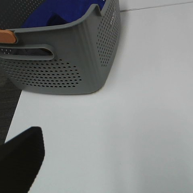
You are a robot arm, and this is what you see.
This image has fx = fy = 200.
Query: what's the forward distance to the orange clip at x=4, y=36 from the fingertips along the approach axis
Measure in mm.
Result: 238 millimetres
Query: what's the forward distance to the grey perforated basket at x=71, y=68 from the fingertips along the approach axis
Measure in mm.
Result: 283 millimetres
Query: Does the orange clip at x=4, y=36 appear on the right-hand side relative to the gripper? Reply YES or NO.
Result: NO
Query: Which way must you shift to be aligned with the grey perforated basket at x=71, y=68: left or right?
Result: Left
